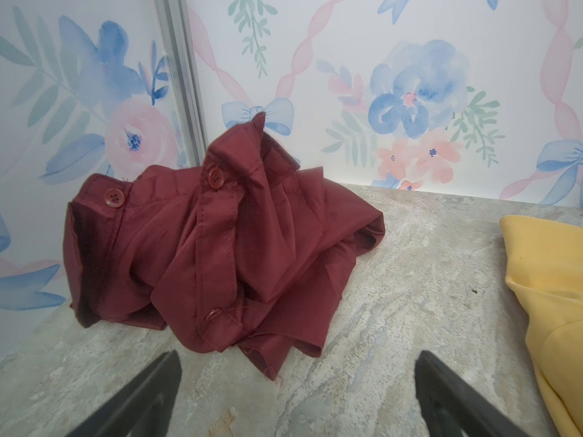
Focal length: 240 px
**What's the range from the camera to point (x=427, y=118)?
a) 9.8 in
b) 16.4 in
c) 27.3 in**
b

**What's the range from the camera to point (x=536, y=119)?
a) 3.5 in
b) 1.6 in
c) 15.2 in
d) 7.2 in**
c

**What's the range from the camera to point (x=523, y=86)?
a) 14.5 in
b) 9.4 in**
a

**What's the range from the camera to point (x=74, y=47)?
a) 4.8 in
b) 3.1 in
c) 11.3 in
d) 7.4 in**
c

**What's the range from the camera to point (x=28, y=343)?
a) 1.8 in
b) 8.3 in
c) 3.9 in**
b

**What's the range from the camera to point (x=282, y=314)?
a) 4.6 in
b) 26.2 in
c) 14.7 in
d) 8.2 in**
d

